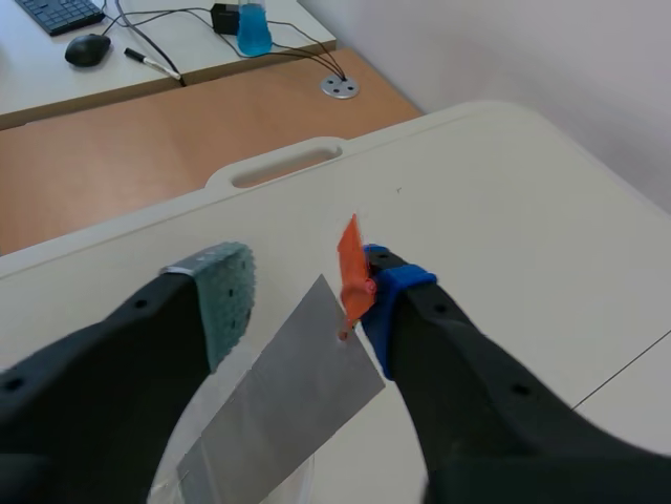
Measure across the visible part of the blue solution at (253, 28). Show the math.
Physical span ≈ 5.7 cm
Opposite edges: (238, 32), (267, 26)
Span in the image = √((267 − 238)² + (32 − 26)²) = 30 px
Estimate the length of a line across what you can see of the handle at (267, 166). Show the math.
Physical span ≈ 12.6 cm
Opposite edges: (206, 186), (344, 143)
Span in the image = √((344 − 206)² + (186 − 143)²) = 145 px
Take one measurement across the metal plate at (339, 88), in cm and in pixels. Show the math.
Physical span ≈ 7.5 cm
Opposite edges: (321, 84), (359, 89)
Span in the image = √((359 − 321)² + (89 − 84)²) = 38 px
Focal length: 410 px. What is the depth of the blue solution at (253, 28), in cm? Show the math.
Distance = focal length × physical span / span in the image = 410 × 5.7 / 30 = 77.9 cm
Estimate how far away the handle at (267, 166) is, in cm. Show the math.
Distance = focal length × physical span / span in the image = 410 × 12.6 / 145 = 35.6 cm
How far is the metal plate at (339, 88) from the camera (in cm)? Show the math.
Distance = focal length × physical span / span in the image = 410 × 7.5 / 38 = 80.9 cm
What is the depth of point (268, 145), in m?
0.690
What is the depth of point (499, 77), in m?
0.608
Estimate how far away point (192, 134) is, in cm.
68.4
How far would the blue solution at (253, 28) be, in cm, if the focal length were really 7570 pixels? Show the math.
Distance = focal length × physical span / span in the image = 7570 × 5.7 / 30 = 1438.3 cm
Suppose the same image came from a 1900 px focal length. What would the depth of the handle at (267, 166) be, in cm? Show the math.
Distance = focal length × physical span / span in the image = 1900 × 12.6 / 145 = 165.1 cm
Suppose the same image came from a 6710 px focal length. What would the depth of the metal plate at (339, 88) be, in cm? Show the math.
Distance = focal length × physical span / span in the image = 6710 × 7.5 / 38 = 1324.3 cm
